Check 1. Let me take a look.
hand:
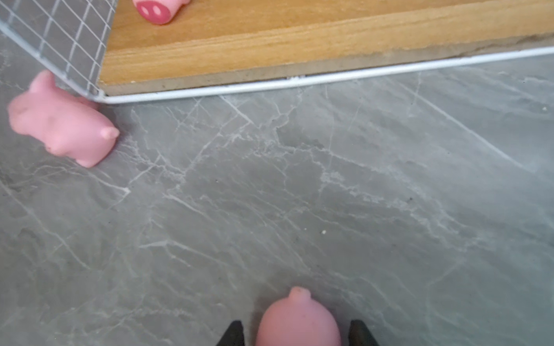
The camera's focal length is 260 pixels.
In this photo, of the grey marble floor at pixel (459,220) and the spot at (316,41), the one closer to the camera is the grey marble floor at pixel (459,220).
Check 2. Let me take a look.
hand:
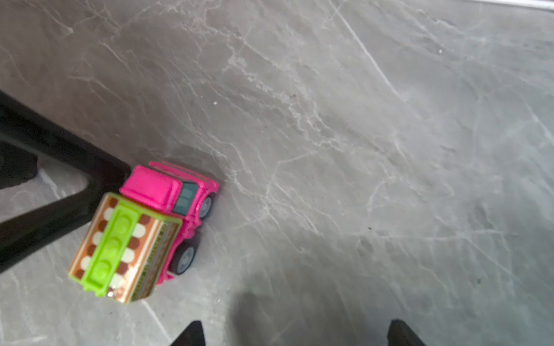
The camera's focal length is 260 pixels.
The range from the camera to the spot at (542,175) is 4.2 inches.
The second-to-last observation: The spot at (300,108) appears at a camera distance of 5.4 inches.
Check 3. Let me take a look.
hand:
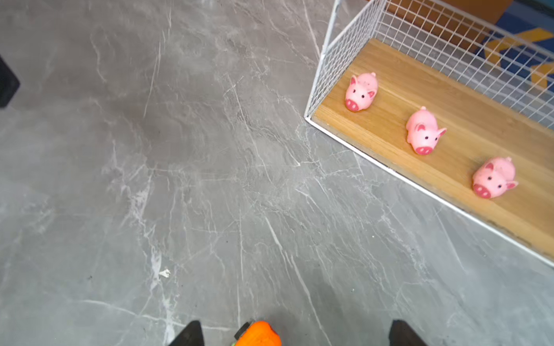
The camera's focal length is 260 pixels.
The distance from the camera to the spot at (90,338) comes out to 7.5 inches.
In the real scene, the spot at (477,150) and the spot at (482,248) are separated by 4.4 inches, point to point.
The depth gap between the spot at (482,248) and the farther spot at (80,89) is 2.1 inches.
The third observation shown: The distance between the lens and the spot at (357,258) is 9.2 inches.
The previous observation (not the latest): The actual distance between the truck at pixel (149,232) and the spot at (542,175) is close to 6.3 inches.
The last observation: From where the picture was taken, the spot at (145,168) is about 10.2 inches away.
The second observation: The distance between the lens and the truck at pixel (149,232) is 3.7 inches.
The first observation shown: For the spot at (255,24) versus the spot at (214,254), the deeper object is the spot at (255,24).
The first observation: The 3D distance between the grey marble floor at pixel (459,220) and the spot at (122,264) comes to 5.9 inches.
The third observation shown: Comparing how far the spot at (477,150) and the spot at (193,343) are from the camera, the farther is the spot at (477,150).
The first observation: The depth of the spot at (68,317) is 4.8 inches.
